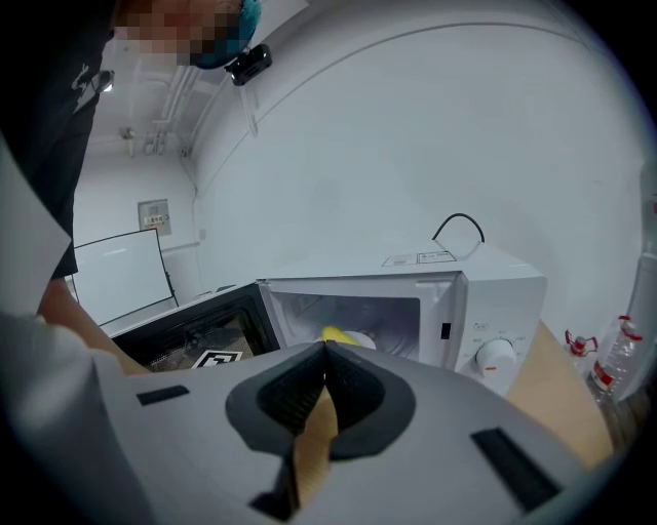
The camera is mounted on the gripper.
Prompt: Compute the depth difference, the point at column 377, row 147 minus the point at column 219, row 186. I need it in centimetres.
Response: -75.6 centimeters

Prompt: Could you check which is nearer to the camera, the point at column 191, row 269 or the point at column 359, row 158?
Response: The point at column 359, row 158

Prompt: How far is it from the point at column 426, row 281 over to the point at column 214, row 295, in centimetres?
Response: 31.3 centimeters

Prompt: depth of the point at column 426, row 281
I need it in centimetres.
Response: 14.1 centimeters

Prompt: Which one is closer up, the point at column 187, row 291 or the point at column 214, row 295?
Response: The point at column 214, row 295

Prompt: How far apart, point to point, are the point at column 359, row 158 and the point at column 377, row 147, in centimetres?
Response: 9.2 centimeters

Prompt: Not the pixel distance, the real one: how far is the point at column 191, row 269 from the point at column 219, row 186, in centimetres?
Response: 124.7 centimeters

